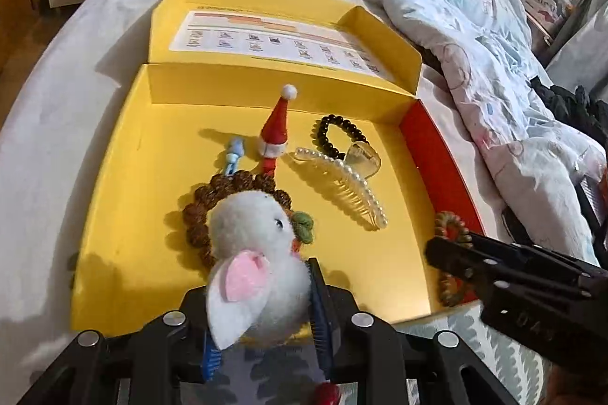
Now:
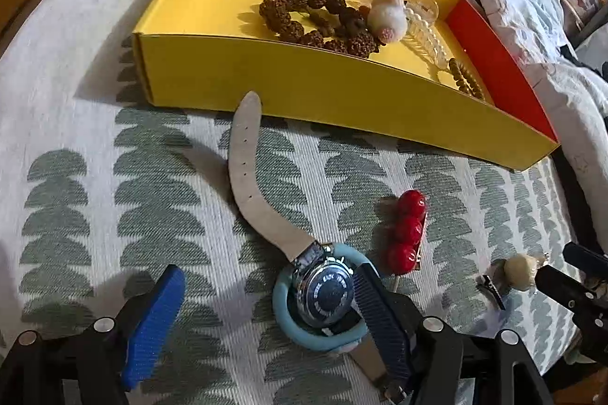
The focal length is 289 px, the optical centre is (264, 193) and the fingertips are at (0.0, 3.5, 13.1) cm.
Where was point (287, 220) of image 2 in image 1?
out of view
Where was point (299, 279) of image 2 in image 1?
out of view
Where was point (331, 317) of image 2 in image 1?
out of view
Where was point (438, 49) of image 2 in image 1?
[377, 210]
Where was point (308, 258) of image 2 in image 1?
out of view
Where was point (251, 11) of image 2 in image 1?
[177, 210]
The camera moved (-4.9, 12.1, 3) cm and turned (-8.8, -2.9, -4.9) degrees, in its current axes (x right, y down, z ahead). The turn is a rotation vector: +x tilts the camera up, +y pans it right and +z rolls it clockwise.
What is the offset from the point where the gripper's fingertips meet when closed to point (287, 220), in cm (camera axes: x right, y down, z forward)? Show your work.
In image 1: out of view, so can't triangulate
Estimated depth ≈ 16.1 cm
Right of the camera = (x − centre x) × depth / focal length = (287 − 264) × 16.1 / 289 = 1.3 cm
Down from the camera = (y − centre y) × depth / focal length = (220 − 193) × 16.1 / 289 = 1.5 cm
From the fingertips = (right, down, depth) − fingertips = (1.3, 1.5, 16.1) − (0.0, 3.5, 13.1) = (1.3, -2.0, 3.0) cm
If I closed now, would that point be between the fingertips? no
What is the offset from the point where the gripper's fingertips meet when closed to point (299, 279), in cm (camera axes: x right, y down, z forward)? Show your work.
In image 1: out of view, so can't triangulate
Estimated depth ≈ 14.0 cm
Right of the camera = (x − centre x) × depth / focal length = (299 − 264) × 14.0 / 289 = 1.7 cm
Down from the camera = (y − centre y) × depth / focal length = (279 − 193) × 14.0 / 289 = 4.2 cm
From the fingertips = (right, down, depth) − fingertips = (1.7, 4.2, 14.0) − (0.0, 3.5, 13.1) = (1.7, 0.7, 0.9) cm
If I closed now, would that point be between the fingertips? maybe
